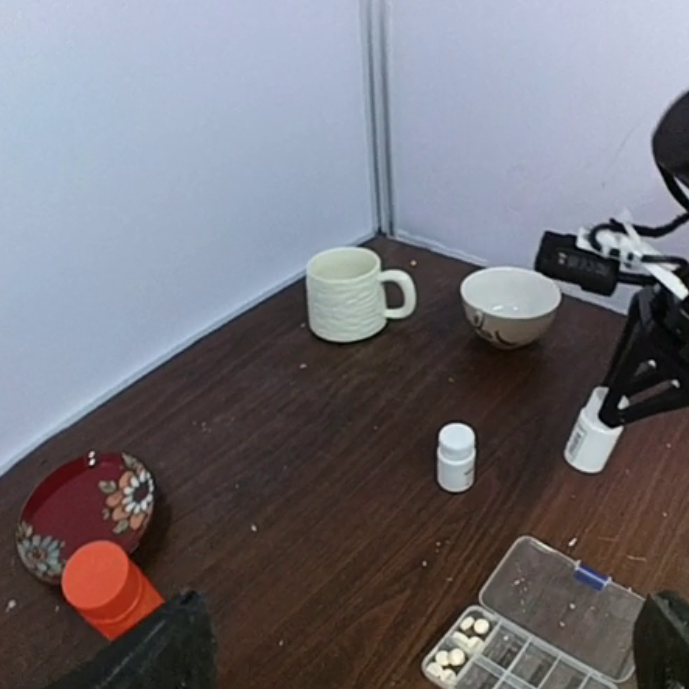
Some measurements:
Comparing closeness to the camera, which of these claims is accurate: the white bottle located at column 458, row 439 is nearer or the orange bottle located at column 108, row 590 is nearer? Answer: the orange bottle is nearer
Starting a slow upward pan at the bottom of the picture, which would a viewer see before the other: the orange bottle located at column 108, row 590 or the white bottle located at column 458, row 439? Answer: the orange bottle
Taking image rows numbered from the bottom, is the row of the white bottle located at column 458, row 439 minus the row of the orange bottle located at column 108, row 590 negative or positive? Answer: positive
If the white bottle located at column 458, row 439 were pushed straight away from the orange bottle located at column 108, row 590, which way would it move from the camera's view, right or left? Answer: right
